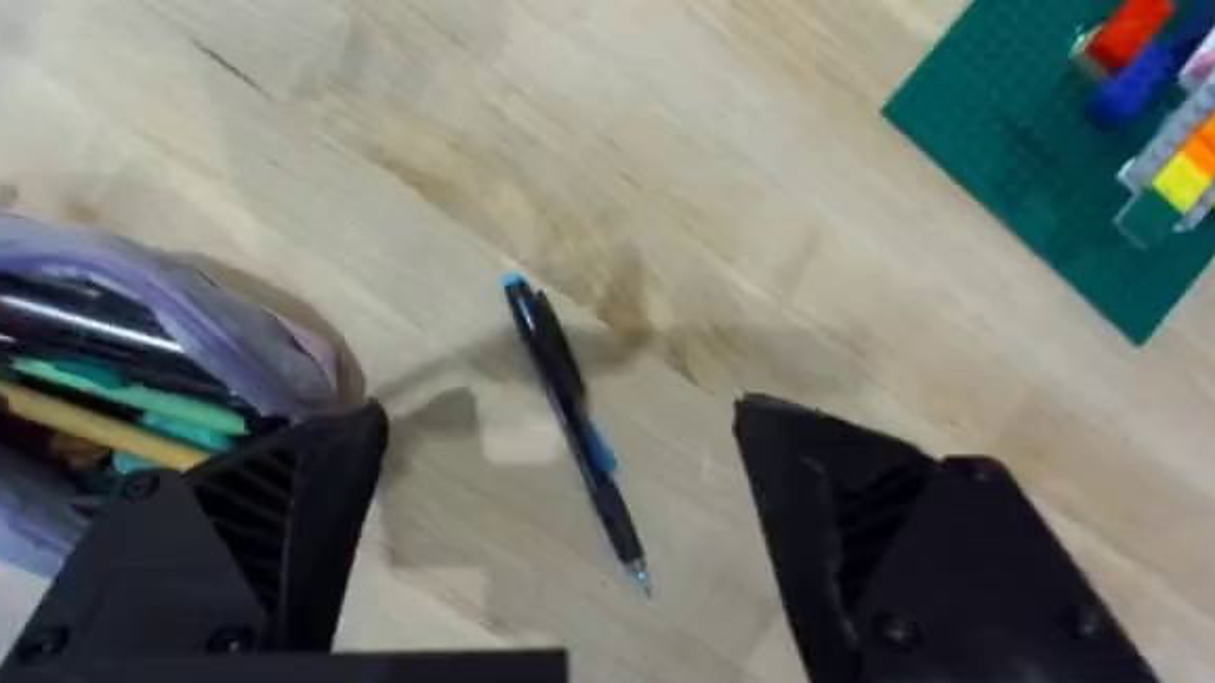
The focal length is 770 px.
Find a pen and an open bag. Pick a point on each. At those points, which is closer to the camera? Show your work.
Pen: pixel (579, 440), depth ≈ 32.2 cm
Open bag: pixel (74, 368), depth ≈ 27.7 cm
Depths: 27.7 < 32.2
Closer: open bag
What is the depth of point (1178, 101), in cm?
32.8
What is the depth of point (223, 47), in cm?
31.4
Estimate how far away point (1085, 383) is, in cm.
34.5
